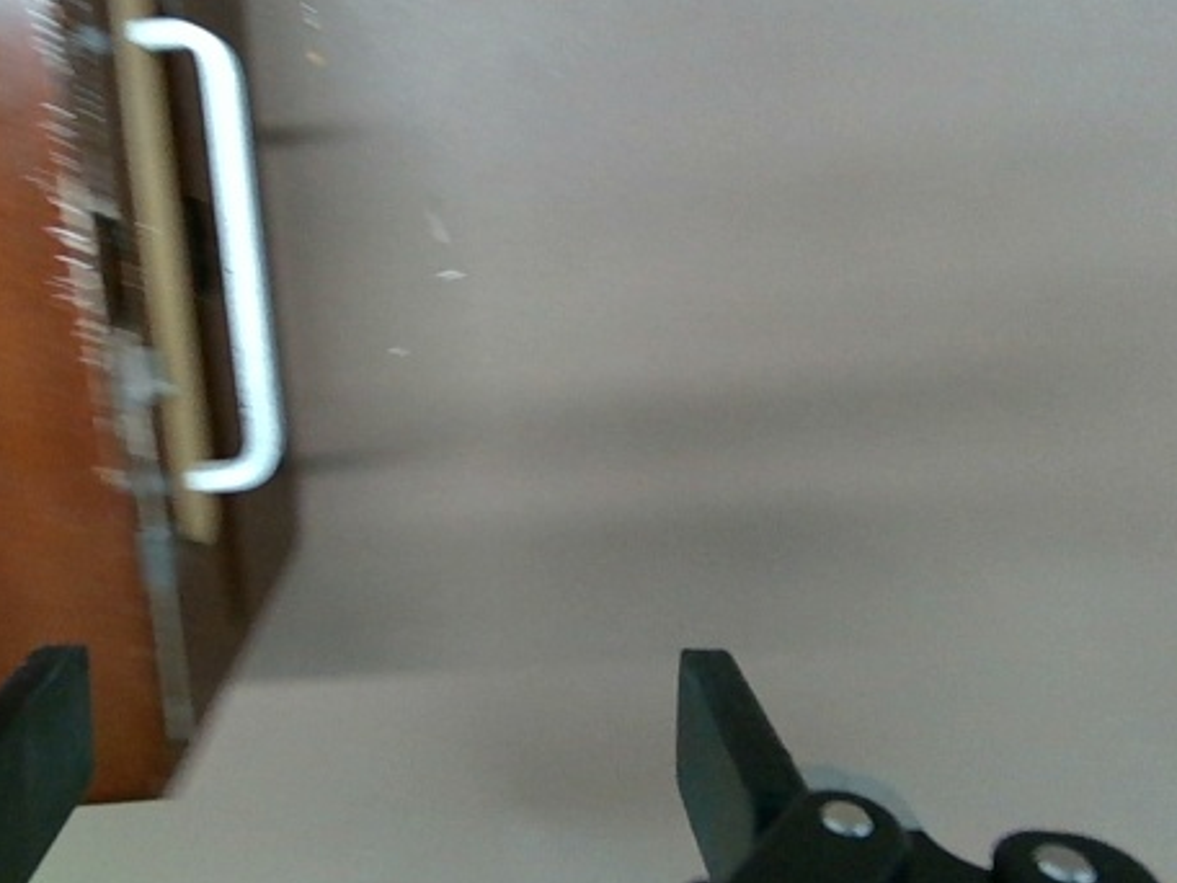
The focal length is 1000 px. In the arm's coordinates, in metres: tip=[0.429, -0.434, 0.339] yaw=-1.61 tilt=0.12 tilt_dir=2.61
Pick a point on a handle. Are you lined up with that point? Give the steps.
Handle: pixel (238, 218)
Where the gripper would land: (468, 285)
Error right in the picture ~ -0.072 m
Error up in the picture ~ 0.053 m
Picture right, in the arm's axes = (cos(yaw), sin(yaw)) = (cos(-1.61), sin(-1.61)) = (-0.039, -0.999)
Picture up, in the arm's axes = (-sin(yaw), cos(yaw)) = (0.999, -0.039)
Move = error right * picture right + error up * picture up = -0.072 * (-0.039, -0.999) + 0.053 * (0.999, -0.039) = (0.056, 0.070) m
Goal = tip + move = (0.429, -0.434) + (0.056, 0.070) = (0.485, -0.364) m
Distance to move = sqrt(0.056**2 + 0.070**2) = 0.090 m
Lined up (within 0.02 m)? 0.090 >= 0.02, so no
